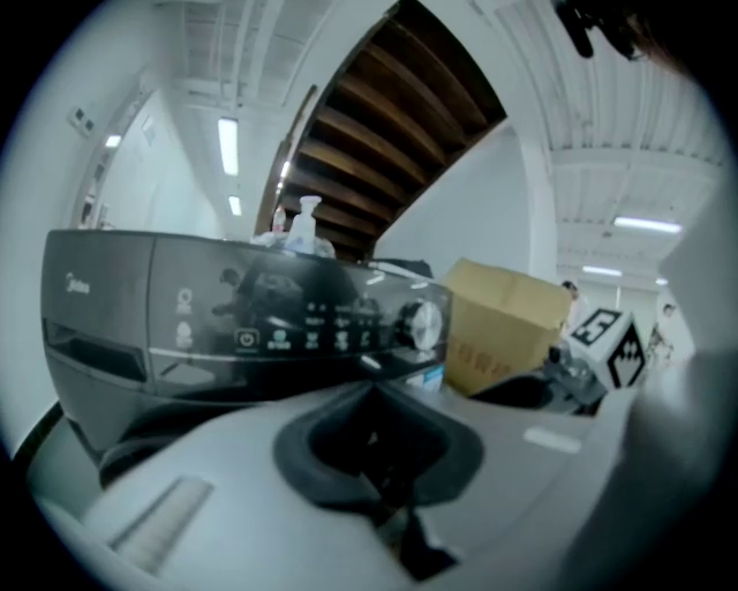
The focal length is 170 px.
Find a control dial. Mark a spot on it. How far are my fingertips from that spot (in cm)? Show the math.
Where the fingertips would meet: pixel (382, 375), depth ≈ 11.0 cm
Control dial: pixel (421, 319), depth ≈ 20.8 cm
Ahead = object depth - fingertip depth = 20.8 - 11.0 = 9.8 cm
Right of the fingertips ≈ 5.5 cm
Down from the fingertips ≈ -2.5 cm
Total distance = sqrt(ahead^2 + right^2 + down^2) = sqrt(9.8^2 + 5.5^2 + (-2.5)^2) = 11.5 cm
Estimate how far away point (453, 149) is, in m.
1.246
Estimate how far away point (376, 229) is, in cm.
205.7
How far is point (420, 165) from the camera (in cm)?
142.0
